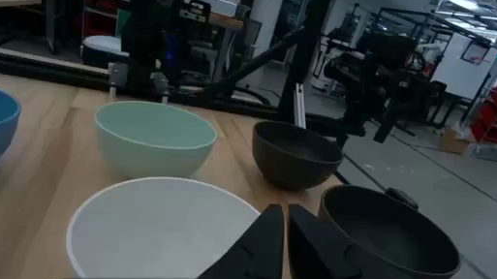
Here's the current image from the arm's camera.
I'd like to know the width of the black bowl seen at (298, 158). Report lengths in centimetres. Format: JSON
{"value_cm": 12.9}
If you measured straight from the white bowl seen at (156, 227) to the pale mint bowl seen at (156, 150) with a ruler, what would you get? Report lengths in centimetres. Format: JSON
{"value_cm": 9.5}
